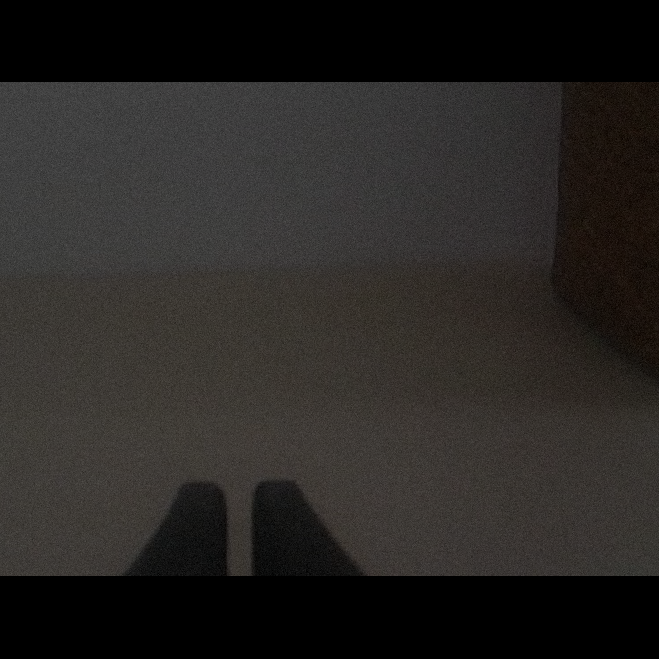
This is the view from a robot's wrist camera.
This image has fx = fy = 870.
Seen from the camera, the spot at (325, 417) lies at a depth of 0.51 meters.
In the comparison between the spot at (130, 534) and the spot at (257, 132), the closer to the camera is the spot at (130, 534).
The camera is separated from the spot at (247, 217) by 0.67 meters.
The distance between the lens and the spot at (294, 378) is 0.54 meters.
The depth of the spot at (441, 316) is 0.62 meters.
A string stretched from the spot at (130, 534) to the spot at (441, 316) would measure 0.29 meters.
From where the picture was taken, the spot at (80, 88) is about 0.62 meters away.
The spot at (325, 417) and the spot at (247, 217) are 0.23 meters apart.
